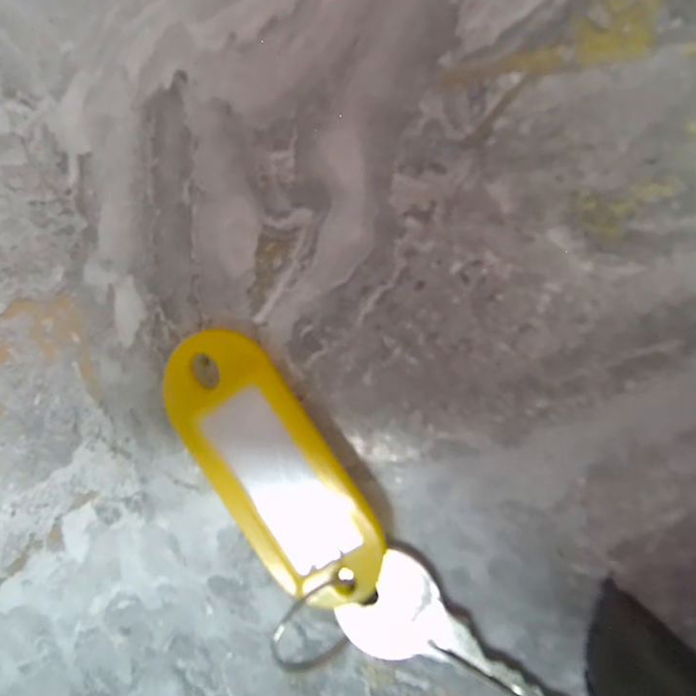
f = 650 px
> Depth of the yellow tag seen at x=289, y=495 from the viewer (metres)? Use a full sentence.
Along the camera's viewing axis, the yellow tag seen at x=289, y=495 is 0.110 metres out.
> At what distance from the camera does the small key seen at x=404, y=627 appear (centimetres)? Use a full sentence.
Measured from the camera, the small key seen at x=404, y=627 is 10.9 centimetres away.
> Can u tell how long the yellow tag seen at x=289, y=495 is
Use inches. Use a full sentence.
Tip to tip, the yellow tag seen at x=289, y=495 measures about 2.0 inches.
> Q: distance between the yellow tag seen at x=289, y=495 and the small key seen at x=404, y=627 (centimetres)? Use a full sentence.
A straight line from the yellow tag seen at x=289, y=495 to the small key seen at x=404, y=627 would be 2.8 centimetres long.
